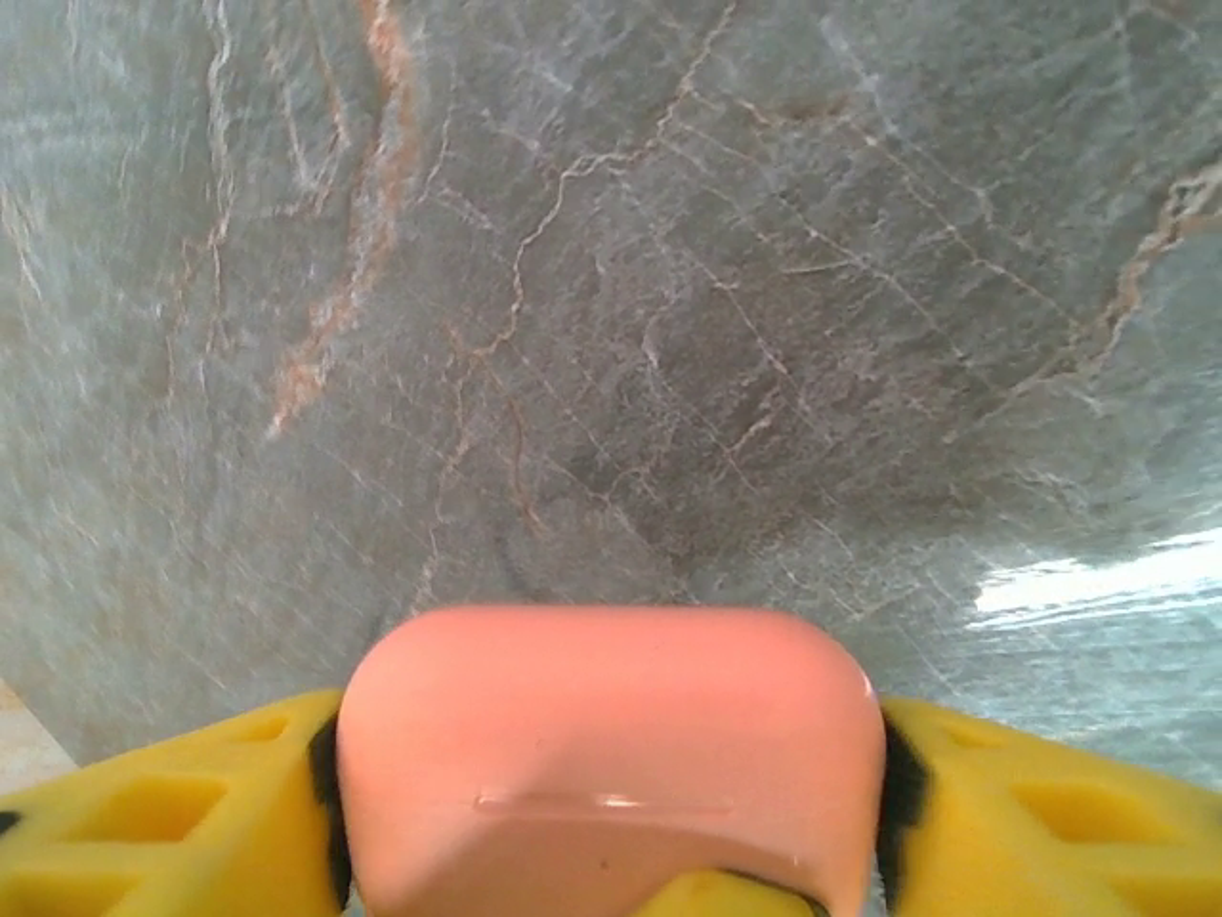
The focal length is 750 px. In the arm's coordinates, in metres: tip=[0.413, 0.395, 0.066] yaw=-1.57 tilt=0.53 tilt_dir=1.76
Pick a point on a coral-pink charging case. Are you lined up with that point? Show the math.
Coral-pink charging case: pixel (545, 763)
Spot straight below the gripper: (745, 549)
Offset right in the picture ≈ 0.002 m
Offset up in the picture ≈ 0.017 m, after correcting for the viewing angle (in raw pixels, the point is below the landing spot)
Picture right, in the arm's axes = (cos(yaw), sin(yaw)) = (cos(-1.57), sin(-1.57)) = (0.001, -1.000)
Picture up, in the arm's axes = (-sin(yaw), cos(yaw)) = (1.000, 0.001)
Move = offset right × picture right + offset up × picture up = 0.002 × (0.001, -1.000) + 0.017 × (1.000, 0.001) = (0.017, -0.002) m
Target = tip + move = (0.413, 0.395) + (0.017, -0.002) = (0.430, 0.393) m
Length of the move = √(0.017² + (-0.002)²) = 0.017 m
Lined up (within 0.02 m)? 0.017 < 0.02, so yes
